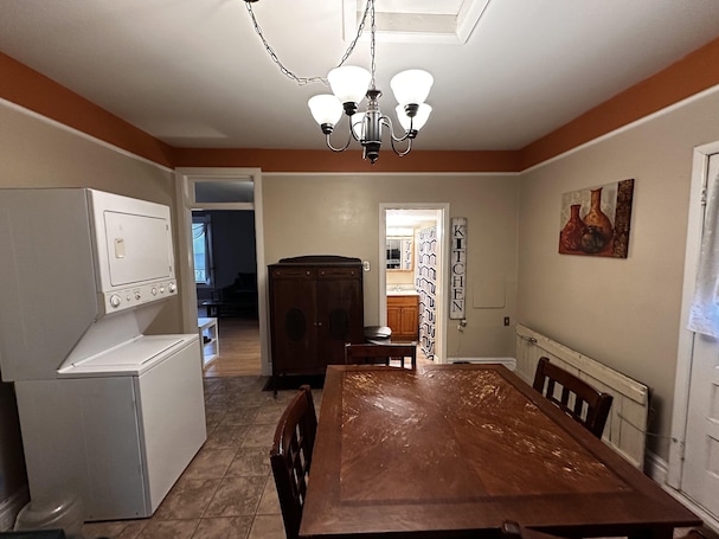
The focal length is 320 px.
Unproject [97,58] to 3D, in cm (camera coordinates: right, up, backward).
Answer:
(-148, 119, -183)

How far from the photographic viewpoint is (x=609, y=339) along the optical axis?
2.34 meters

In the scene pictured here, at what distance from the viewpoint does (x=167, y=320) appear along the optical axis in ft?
10.7

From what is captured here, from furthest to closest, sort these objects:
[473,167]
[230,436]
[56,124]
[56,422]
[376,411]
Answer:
[473,167]
[230,436]
[56,124]
[56,422]
[376,411]

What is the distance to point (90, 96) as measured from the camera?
2293 mm

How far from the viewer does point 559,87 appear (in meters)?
2.17

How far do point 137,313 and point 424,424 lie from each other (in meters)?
1.93

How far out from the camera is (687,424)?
179 cm

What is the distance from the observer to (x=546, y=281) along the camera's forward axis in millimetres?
3145

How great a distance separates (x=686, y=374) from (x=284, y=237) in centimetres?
342

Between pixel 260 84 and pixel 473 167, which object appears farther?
pixel 473 167

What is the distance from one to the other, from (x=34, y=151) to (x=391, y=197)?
2883mm

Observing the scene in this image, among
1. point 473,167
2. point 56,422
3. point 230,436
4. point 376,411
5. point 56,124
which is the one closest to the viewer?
point 376,411

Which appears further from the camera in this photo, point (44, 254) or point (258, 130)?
point (258, 130)

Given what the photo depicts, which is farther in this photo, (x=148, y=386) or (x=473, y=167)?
(x=473, y=167)

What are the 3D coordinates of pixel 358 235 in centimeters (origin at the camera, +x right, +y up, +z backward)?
(-1, 39, -370)

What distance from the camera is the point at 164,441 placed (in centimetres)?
191

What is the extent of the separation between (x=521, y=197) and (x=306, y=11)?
3028 mm

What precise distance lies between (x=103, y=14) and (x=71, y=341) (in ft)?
5.24

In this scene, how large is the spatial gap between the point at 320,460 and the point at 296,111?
95.0 inches

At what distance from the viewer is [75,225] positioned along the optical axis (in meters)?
1.61

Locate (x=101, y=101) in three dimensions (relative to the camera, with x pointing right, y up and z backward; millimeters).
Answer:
(-1888, 1228, -2367)

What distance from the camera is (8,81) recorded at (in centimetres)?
180
